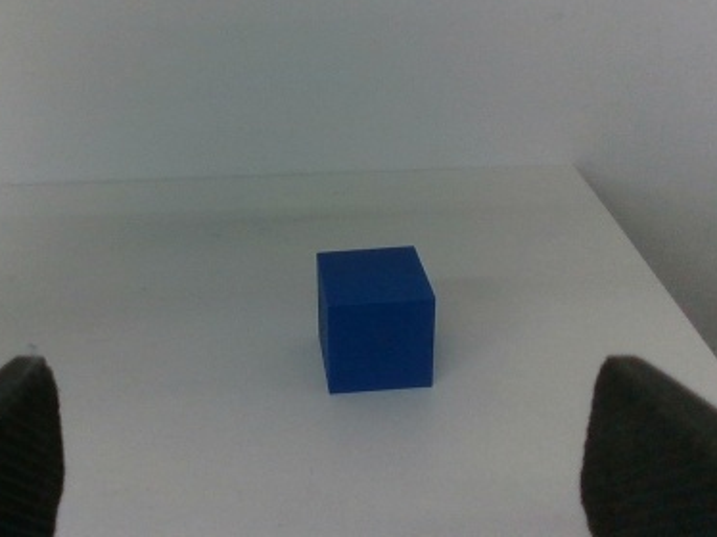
Please say distance from gripper finger tip until the blue cube. In cm, please. Digits only.
Answer: 28.0
